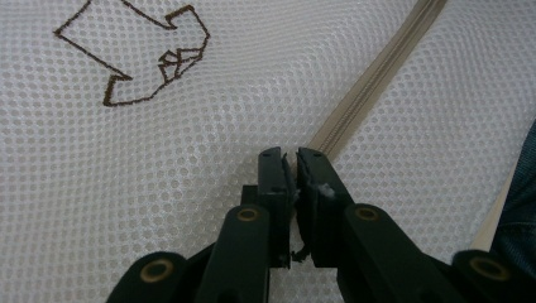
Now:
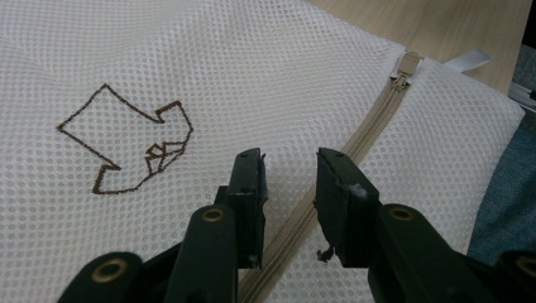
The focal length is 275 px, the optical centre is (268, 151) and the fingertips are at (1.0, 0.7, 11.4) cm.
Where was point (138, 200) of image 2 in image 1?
[155, 107]
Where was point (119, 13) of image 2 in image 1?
out of view
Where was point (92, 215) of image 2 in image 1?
[106, 127]
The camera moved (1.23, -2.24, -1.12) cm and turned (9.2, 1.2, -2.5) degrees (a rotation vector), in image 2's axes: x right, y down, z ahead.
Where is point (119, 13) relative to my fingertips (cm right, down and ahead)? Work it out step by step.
In image 1: out of view, so can't triangulate
Depth ≈ 18.3 cm
Right of the camera = (x - centre x) × depth / focal length = (119 - 268) × 18.3 / 275 = -9.9 cm
Down from the camera = (y - centre y) × depth / focal length = (13 - 151) × 18.3 / 275 = -9.2 cm
From the fingertips = (right, down, depth) - fingertips = (-9.9, -9.2, 18.3) - (1.0, 0.7, 11.4) = (-10.9, -9.9, 6.9) cm
Between the fingers? no
